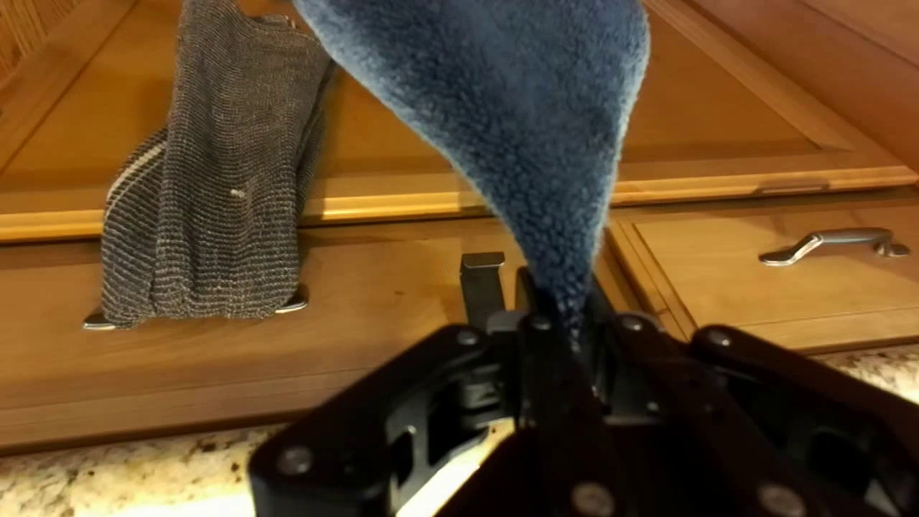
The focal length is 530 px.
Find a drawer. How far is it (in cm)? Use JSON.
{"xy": [380, 266], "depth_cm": 36.0}
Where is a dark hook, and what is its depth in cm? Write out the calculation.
Location: (483, 287)
Edges: (462, 290), (502, 290)
Size in pixels = 502 − 462 = 40 px
Actual size ≈ 2.6 cm
Distance = focal length × actual size / size in pixels = 530 × 2.6 / 40 = 34.5 cm
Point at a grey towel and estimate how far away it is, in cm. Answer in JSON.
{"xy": [230, 179], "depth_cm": 34.6}
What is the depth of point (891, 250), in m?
0.405
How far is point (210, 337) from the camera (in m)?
0.308
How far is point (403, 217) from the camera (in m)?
0.406
